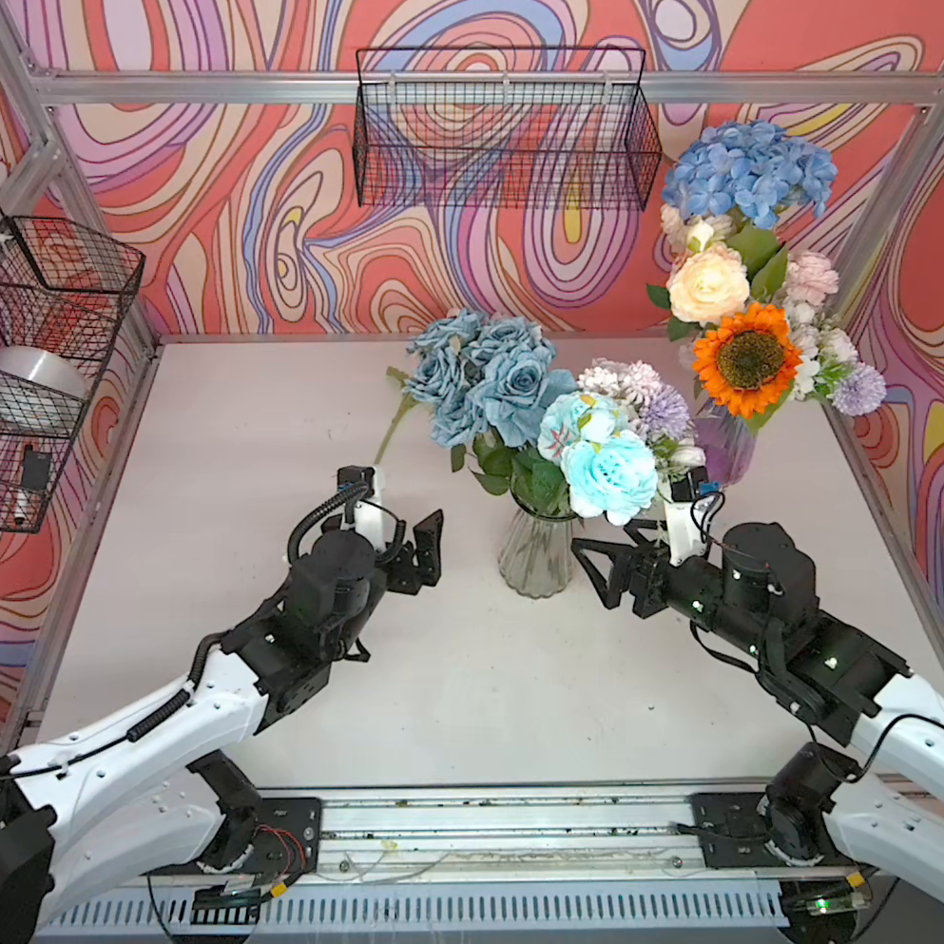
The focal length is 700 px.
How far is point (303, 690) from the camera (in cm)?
60.3
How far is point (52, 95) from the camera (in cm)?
91.2
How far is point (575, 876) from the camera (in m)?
0.72
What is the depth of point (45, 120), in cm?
93.0
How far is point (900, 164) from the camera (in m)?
1.02
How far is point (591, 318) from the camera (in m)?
1.26
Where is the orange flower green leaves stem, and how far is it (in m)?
(748, 363), 0.680 m
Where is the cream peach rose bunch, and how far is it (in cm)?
(720, 269), 72.6 cm
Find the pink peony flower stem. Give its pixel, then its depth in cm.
(810, 279), 85.8 cm
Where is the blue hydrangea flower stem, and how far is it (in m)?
(758, 171), 0.752 m
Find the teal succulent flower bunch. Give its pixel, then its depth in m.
(483, 381), 0.669 m
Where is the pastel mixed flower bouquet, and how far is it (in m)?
(829, 368), 0.792 m
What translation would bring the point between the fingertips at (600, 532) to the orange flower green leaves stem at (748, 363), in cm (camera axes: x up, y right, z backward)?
18.1, 12.7, 8.4
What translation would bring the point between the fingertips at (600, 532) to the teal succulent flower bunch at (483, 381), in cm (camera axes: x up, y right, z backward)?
16.3, -13.3, 9.5
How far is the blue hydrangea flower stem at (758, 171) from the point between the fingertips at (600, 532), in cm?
42.7
